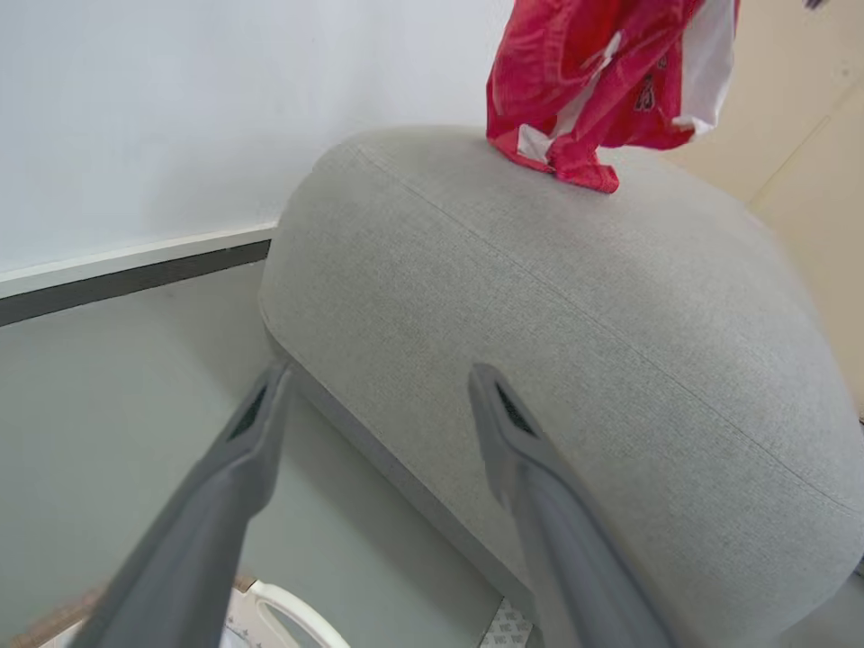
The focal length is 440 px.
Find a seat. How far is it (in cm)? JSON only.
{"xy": [560, 297], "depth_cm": 32.9}
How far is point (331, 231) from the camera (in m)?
0.402
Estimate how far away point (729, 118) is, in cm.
123.0
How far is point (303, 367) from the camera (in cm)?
48.7
